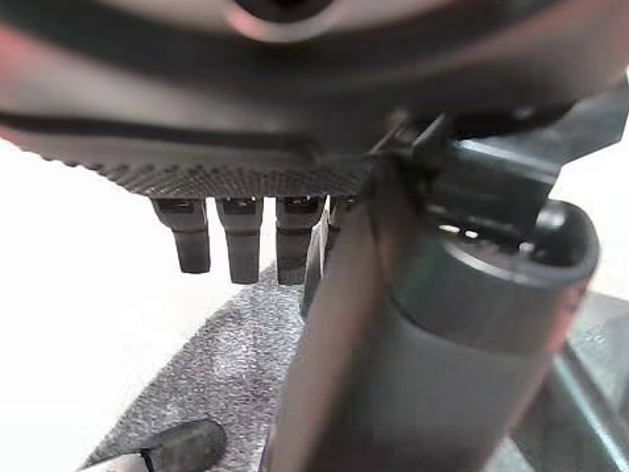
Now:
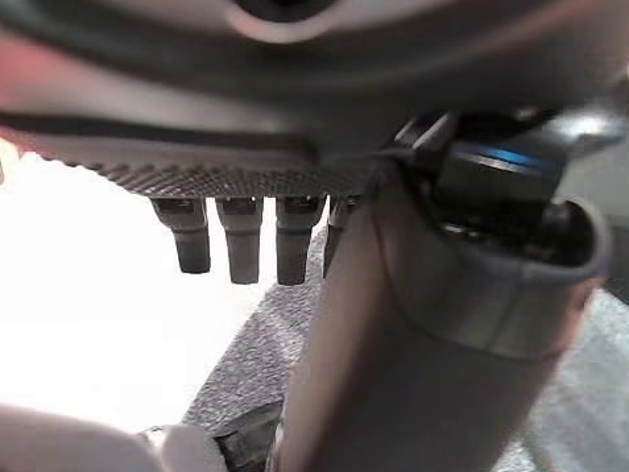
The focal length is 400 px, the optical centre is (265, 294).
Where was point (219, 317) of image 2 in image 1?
[161, 336]
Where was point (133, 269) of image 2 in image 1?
[86, 281]
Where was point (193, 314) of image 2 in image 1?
[136, 331]
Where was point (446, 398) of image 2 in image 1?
on the gripper
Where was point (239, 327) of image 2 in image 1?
[177, 348]
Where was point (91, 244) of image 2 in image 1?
[48, 251]
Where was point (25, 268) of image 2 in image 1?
out of view
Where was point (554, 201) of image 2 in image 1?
on the gripper
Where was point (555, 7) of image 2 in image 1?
on the gripper
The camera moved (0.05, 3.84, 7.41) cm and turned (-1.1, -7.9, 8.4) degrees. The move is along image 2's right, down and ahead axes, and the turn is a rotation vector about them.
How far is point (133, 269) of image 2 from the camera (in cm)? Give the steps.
Same point in image 1: (86, 281)
Lens distortion: small
Without the rotation = (86, 281) rotated by (1.1, 7.9, -8.4) degrees = (148, 295)
Parallax in y = 295 − 269 = 26 px
Pixels from centre = 295 − 294 = 1 px
Depth = (focal length × move down − pixels from centre × move ahead) ÷ parallax = (400 × 3.84 − 1 × 7.41) ÷ 26 = (1536 − 7.41) ÷ 26 = 1528.59 ÷ 26 = 58.8 cm
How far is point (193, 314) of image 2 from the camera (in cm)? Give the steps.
Same point in image 1: (136, 331)
Lens distortion: small
Without the rotation = (136, 331) rotated by (1.1, 7.9, -8.4) degrees = (201, 336)
Parallax in y = 336 − 314 = 22 px
Pixels from centre = 336 − 294 = 42 px
Depth = (focal length × move down − pixels from centre × move ahead) ÷ parallax = (400 × 3.84 − 42 × 7.41) ÷ 22 = (1536 − 311.22) ÷ 22 = 1224.78 ÷ 22 = 55.7 cm
